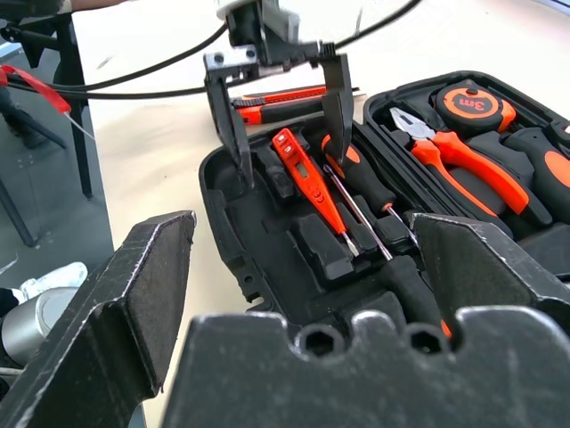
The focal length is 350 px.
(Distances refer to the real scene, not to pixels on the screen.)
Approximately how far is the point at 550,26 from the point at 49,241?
144.5 centimetres

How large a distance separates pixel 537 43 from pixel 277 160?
1.234ft

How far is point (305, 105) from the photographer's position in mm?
352

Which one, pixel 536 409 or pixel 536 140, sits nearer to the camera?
pixel 536 409

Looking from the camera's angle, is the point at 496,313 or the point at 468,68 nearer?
the point at 496,313

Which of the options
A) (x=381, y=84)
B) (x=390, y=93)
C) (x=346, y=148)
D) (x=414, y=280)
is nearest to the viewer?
(x=414, y=280)

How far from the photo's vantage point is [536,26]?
45.4 centimetres

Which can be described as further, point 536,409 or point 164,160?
point 164,160

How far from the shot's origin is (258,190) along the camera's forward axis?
0.287 m

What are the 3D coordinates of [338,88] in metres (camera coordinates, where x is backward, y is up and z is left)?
(-0.252, 0.086, -0.040)

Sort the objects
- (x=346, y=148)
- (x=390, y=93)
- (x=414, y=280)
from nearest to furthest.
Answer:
(x=414, y=280) → (x=346, y=148) → (x=390, y=93)

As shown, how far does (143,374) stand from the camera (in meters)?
0.066

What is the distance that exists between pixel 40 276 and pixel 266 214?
3.914 feet

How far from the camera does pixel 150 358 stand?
65 millimetres

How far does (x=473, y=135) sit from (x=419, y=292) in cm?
16.4

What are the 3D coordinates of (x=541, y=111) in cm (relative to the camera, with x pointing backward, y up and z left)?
(-29.6, 8.3, -21.6)

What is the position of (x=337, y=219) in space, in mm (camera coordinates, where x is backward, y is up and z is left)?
(-242, -6, -37)

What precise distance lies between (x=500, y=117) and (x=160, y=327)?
323 mm

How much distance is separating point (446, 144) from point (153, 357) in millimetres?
274

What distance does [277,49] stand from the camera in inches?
8.93

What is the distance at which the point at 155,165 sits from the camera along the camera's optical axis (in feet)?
1.060

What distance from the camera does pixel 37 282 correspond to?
3.520ft

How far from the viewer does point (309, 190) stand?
260 mm
